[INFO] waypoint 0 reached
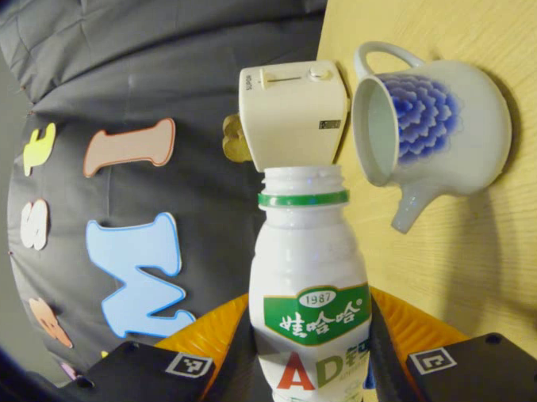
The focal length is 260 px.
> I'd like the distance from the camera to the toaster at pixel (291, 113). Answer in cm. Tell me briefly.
The depth is 31.9 centimeters.
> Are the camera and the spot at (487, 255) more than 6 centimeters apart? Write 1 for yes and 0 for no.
1
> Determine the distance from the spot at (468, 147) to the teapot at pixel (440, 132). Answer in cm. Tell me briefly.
1.5 centimeters
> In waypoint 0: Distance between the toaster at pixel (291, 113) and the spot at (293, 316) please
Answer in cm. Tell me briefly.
Looks like 29.6 centimeters.
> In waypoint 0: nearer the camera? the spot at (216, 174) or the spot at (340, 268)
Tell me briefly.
Should be the spot at (340, 268).
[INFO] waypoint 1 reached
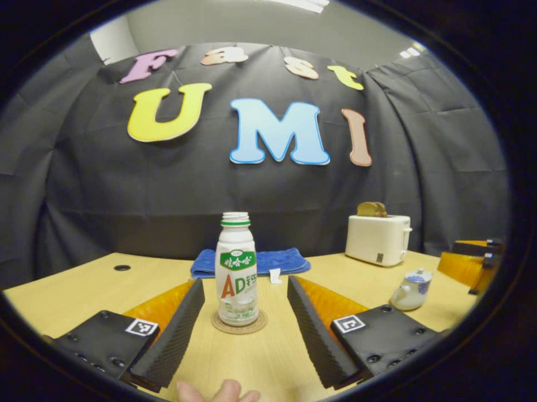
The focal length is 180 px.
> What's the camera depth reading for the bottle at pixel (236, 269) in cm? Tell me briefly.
Maybe 21.1 centimeters.
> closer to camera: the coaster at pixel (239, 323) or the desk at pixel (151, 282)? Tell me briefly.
The coaster is the nearer one.
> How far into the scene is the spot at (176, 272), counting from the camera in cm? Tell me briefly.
43.0 centimeters or so.
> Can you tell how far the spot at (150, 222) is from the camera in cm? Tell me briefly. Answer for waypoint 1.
Depth: 51.7 centimeters.
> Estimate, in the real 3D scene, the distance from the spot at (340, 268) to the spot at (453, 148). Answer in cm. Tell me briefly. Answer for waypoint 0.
roughly 7.2 centimeters
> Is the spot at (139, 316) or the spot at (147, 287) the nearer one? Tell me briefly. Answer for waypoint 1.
the spot at (139, 316)
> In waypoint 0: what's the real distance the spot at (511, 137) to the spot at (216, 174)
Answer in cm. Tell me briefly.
Around 55.9 centimeters, point to point.
